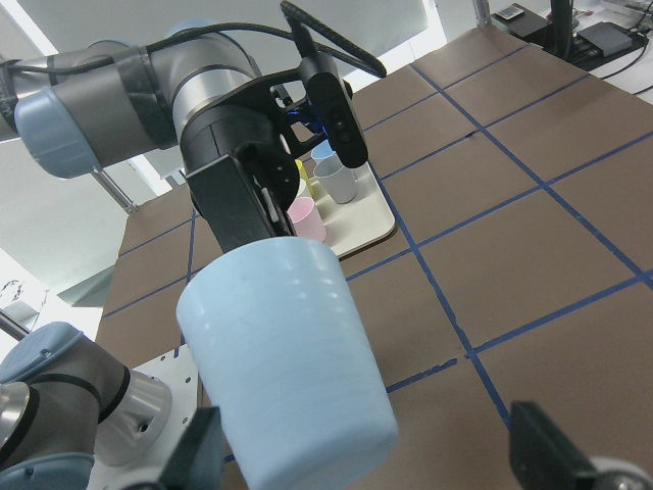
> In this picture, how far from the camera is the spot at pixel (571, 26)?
The camera is 1.092 meters from the spot at pixel (571, 26).
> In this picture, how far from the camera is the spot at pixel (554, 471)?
The camera is 0.116 meters from the spot at pixel (554, 471).
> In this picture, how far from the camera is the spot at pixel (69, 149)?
The camera is 0.375 meters from the spot at pixel (69, 149).
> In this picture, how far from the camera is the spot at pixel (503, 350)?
The camera is 0.619 meters from the spot at pixel (503, 350).
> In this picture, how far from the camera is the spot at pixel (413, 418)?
The camera is 0.607 meters from the spot at pixel (413, 418).
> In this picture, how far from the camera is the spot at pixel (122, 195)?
The camera is 1.434 meters from the spot at pixel (122, 195).
